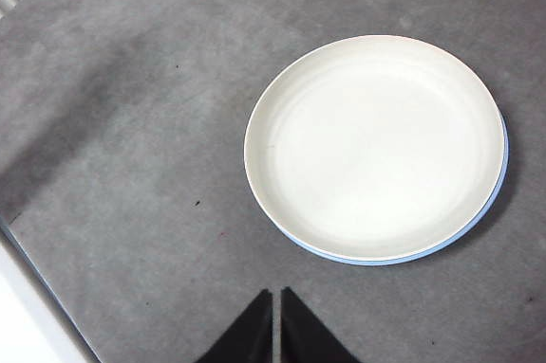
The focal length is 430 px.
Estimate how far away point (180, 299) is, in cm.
36.6
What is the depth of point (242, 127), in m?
0.43
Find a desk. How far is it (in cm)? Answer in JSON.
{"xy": [116, 165], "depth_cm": 44.9}
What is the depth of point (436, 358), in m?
0.29
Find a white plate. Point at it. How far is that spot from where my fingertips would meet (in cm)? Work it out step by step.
Where the fingertips would meet: pixel (277, 303), depth ≈ 12.3 cm
White plate: pixel (375, 145), depth ≈ 36.7 cm
Forward = object depth − fingertip depth = 36.7 − 12.3 = 24.4 cm
Right of the fingertips ≈ 8.6 cm
Down from the fingertips ≈ -7.7 cm
Total distance = √(forward² + right² + down²) = √(24.4² + 8.6² + (-7.7)²) = 27.0 cm
